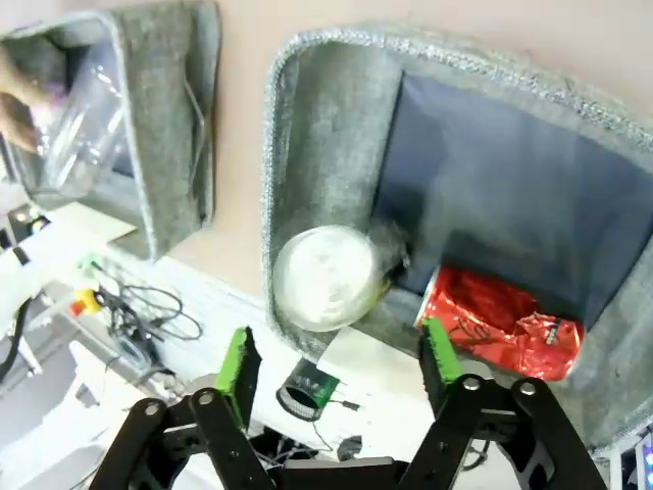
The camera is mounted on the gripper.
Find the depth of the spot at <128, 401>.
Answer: 34.6 inches
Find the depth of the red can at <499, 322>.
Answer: 8.9 inches
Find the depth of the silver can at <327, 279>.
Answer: 9.0 inches
